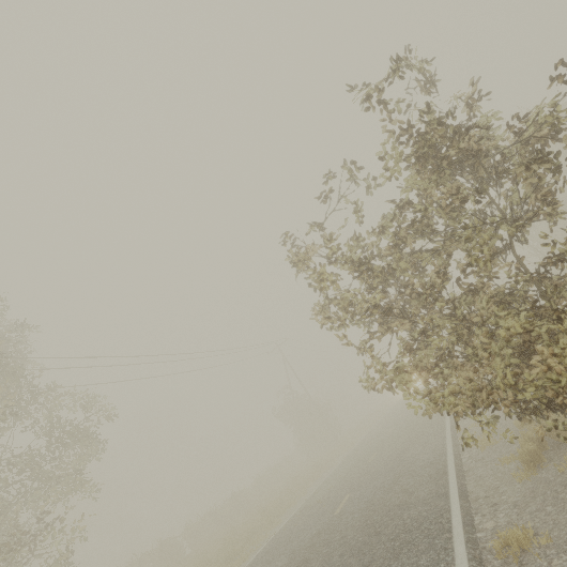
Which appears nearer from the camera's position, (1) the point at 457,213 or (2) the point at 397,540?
(1) the point at 457,213

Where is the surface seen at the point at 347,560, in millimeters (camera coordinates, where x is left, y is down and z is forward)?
(-1225, 5275, 6177)

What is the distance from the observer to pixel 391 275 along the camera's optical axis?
5690 millimetres

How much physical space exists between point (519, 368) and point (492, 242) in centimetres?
188

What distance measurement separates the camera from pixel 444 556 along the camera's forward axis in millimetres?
4616

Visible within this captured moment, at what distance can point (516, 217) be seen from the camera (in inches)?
169

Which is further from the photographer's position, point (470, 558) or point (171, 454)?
point (171, 454)

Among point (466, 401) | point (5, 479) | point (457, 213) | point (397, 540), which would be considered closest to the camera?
point (466, 401)

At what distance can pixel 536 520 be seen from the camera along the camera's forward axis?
4466 millimetres

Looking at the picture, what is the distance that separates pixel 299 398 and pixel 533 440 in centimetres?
3196

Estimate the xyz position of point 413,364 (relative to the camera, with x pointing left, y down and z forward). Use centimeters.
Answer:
(-218, 136, 550)

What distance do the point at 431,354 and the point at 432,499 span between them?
4.03 metres

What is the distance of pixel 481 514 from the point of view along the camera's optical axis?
539cm

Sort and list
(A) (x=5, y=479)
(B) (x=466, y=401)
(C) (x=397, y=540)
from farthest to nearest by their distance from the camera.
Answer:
(A) (x=5, y=479) → (C) (x=397, y=540) → (B) (x=466, y=401)

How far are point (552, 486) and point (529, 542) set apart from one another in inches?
58.7

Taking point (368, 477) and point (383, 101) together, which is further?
point (368, 477)
